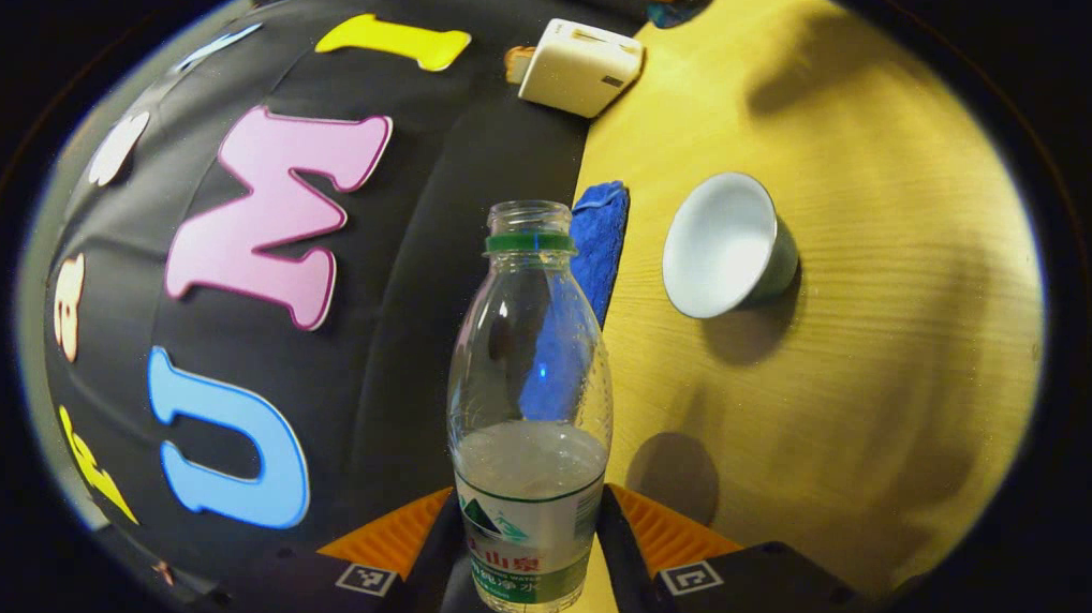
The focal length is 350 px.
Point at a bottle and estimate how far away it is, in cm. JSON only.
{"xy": [527, 373], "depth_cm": 10.1}
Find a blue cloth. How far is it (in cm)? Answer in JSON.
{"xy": [603, 205], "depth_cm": 40.0}
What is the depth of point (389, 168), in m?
0.455
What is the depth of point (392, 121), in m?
0.441
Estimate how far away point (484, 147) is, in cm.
51.5
